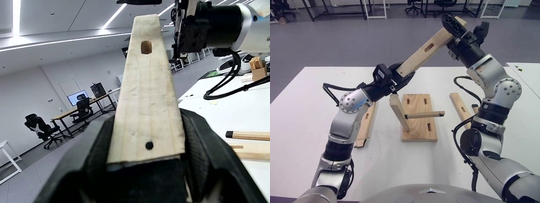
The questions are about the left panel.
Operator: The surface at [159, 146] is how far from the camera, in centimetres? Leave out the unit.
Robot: 6.6
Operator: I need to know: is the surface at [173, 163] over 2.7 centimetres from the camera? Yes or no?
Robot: Yes
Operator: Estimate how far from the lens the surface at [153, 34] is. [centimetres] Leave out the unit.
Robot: 11.3
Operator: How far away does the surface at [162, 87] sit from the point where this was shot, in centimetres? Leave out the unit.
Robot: 8.9
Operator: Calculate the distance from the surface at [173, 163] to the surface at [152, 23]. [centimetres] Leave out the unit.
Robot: 12.2
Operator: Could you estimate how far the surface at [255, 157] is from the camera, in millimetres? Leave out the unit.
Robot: 306
